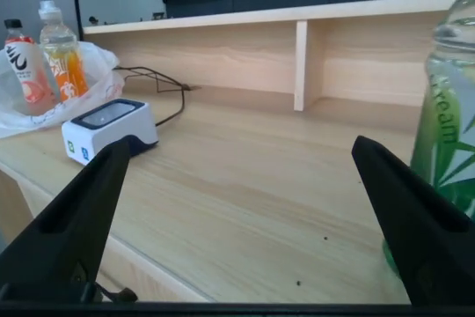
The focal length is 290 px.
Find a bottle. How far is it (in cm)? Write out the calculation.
Location: (58, 38)
Edge pixels: (45, 54), (77, 42)
Apparent span = sqrt((77 - 45)^2 + (54 - 42)^2) = 34 px
Real span: about 6.9 cm
Distance = focal length * real span / apparent span = 290 * 6.9 / 34 = 58.9 cm
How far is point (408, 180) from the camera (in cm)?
9.7
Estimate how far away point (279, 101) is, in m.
0.58
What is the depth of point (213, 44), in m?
0.72
